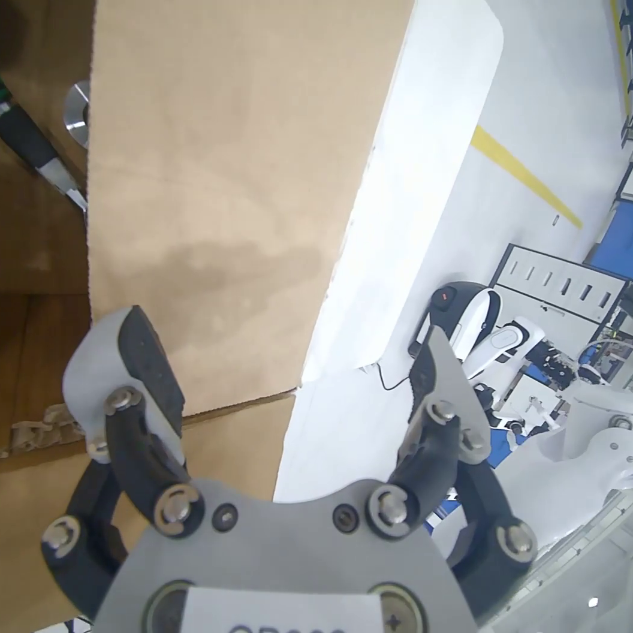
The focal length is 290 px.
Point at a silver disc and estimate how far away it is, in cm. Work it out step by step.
Position in the image: (74, 114)
Endpoints: (75, 140), (77, 82)
Size in pixels = sqrt((77 - 75)^2 + (140 - 82)^2) = 58 px
Actual size ≈ 3.1 cm
Distance = focal length * actual size / size in pixels = 290 * 3.1 / 58 = 15.5 cm
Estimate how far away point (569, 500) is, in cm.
28.9
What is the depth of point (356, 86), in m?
0.124
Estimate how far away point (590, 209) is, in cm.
382.2
